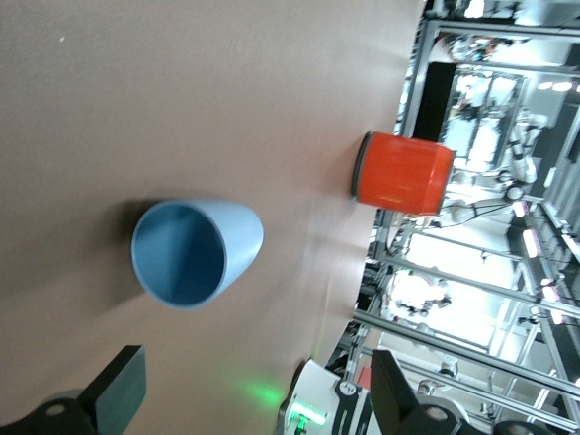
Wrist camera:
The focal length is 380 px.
Of the spot at <131, 37> and the spot at <434, 88>, the one in front from the camera's view is the spot at <131, 37>.
Of the pair the spot at <504, 364> and the spot at <294, 258>, the one farther out is the spot at <504, 364>.
Looking at the spot at <37, 343> and the spot at <346, 265>, the camera sits closer to the spot at <37, 343>.
The distance of the spot at <346, 265> from the spot at <131, 37> is about 95.1 cm.
The distance separating the spot at <294, 258> and the spot at <151, 10> is roughly 46.0 cm.
From the lens, the spot at <151, 10> is about 24.2 cm away.
